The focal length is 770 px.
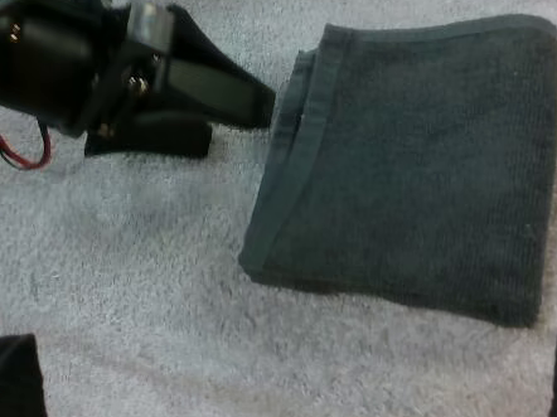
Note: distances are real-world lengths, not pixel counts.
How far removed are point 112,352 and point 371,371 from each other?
146mm

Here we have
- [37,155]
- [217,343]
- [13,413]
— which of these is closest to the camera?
[13,413]

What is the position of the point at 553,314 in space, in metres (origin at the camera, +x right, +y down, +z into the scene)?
(0.125, 0.048, 0.356)

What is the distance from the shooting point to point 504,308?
364mm

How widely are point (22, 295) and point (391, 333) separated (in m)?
0.225

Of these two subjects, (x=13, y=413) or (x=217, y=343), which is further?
(x=217, y=343)

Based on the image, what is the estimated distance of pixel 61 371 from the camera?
0.429 metres

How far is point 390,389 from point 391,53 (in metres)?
0.189

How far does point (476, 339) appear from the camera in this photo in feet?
1.192

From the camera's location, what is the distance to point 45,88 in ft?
1.092

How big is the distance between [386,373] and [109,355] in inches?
6.11

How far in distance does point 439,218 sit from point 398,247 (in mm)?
25

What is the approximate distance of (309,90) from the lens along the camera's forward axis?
0.447 m

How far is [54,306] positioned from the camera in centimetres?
44.8

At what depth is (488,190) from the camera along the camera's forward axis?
1.273 feet

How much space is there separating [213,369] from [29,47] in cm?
18.6

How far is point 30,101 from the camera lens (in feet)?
1.104

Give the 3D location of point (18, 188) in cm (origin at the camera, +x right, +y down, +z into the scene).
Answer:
(-16.9, -1.3, 49.4)

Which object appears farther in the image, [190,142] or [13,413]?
[190,142]

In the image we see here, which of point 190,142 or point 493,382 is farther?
point 190,142

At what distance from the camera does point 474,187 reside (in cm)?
39.1

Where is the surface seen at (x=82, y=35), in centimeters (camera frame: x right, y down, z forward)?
(-8.4, -7.4, 33.0)

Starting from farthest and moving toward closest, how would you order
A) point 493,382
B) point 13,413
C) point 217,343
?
point 217,343
point 493,382
point 13,413
